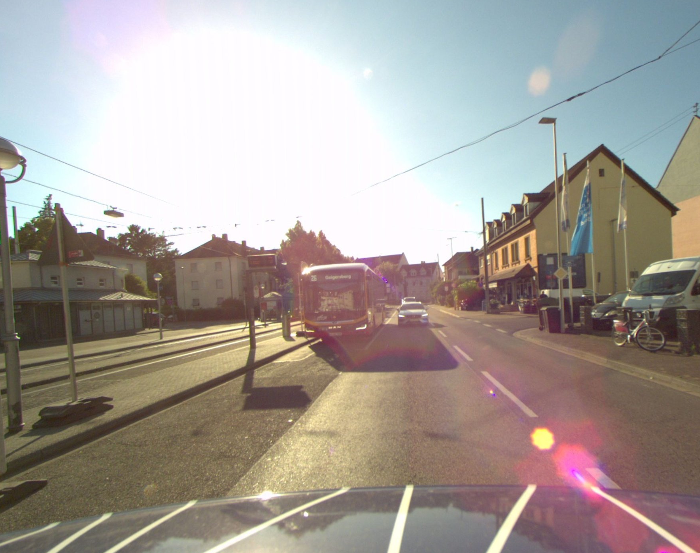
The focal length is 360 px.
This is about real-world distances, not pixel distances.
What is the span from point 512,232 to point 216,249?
162ft

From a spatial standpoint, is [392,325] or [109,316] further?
[109,316]

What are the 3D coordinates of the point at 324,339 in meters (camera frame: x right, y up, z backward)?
(-0.83, -2.46, -14.22)

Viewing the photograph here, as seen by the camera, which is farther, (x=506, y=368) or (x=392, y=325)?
(x=392, y=325)

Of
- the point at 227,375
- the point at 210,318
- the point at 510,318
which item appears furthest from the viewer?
the point at 210,318

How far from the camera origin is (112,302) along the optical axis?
31.9 m

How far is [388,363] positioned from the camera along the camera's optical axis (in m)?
9.58

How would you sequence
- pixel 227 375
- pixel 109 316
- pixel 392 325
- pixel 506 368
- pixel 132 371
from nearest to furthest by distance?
pixel 506 368, pixel 227 375, pixel 132 371, pixel 392 325, pixel 109 316

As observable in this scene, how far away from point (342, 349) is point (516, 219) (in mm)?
25799

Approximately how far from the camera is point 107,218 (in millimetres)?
13205

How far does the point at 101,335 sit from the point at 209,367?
2454cm

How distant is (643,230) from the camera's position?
2574 centimetres

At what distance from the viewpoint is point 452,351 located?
10.9m

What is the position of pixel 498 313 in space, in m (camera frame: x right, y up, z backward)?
(13.07, -3.20, -29.71)

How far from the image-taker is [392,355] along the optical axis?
10.9 m

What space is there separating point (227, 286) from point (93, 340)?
36.1 m

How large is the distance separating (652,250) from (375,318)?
24831mm

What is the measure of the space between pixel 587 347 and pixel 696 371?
3589 mm

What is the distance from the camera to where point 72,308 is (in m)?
28.9

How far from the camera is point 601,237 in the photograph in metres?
26.2

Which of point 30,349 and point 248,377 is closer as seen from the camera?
point 248,377

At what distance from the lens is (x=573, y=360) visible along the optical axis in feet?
28.1

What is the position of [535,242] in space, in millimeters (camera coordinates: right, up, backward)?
(14959, 2750, -27080)
